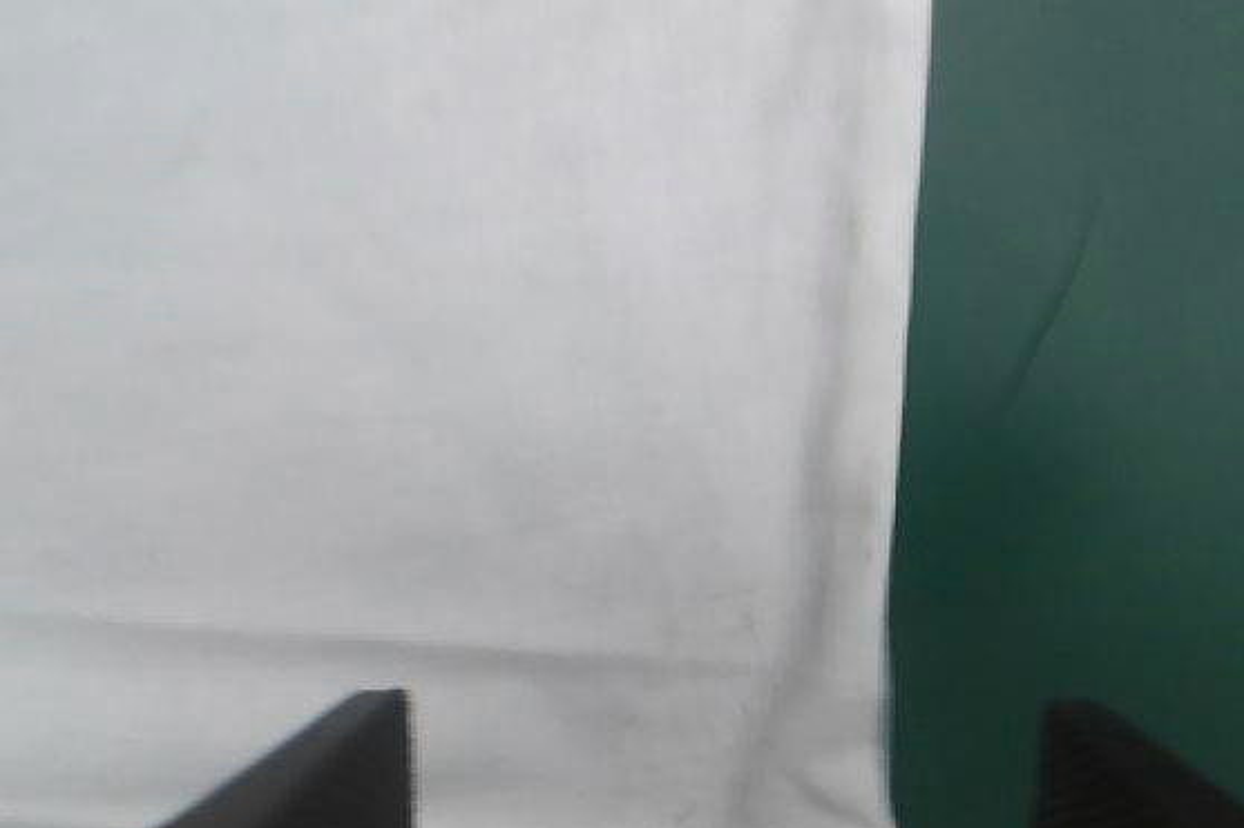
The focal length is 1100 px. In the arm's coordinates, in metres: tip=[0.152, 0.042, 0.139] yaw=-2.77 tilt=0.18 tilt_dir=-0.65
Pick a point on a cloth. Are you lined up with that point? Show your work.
Cloth: at (454, 340)
Where the gripper would land: (758, 589)
Error right in the image ≈ -0.051 m
Error up in the image ≈ 0.042 m
Image right, in the arm's axes = (cos(yaw), sin(yaw)) = (cos(-2.77), sin(-2.77)) = (-0.932, -0.363)
Image up, in the arm's axes = (-sin(yaw), cos(yaw)) = (0.363, -0.932)
Move = error right × image right + error up × image up = -0.051 × (-0.932, -0.363) + 0.042 × (0.363, -0.932) = (0.063, -0.021) m
Goal = tip + move = (0.152, 0.042) + (0.063, -0.021) = (0.215, 0.021) m
Distance to move = √(0.063² + (-0.021)²) = 0.066 m
Lined up (within 0.02 m)? 0.066 ≥ 0.02, so no
